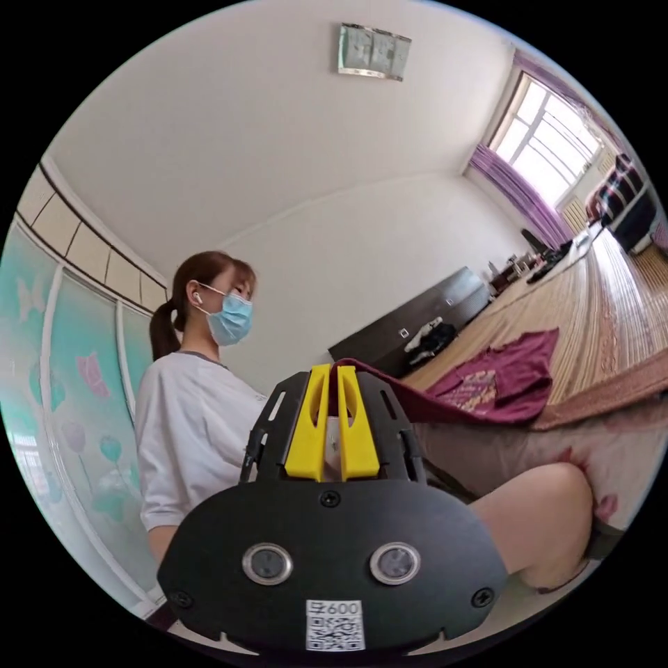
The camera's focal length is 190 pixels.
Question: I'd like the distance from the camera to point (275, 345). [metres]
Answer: Roughly 2.31 m.

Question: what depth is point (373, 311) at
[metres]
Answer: Roughly 2.45 m.

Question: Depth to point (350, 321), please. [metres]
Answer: Roughly 2.41 m.

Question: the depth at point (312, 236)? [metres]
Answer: Roughly 2.49 m.

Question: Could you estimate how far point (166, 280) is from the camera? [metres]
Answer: Roughly 2.33 m.

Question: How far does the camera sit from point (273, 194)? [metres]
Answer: Roughly 2.17 m.

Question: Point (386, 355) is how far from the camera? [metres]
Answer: Roughly 2.30 m.

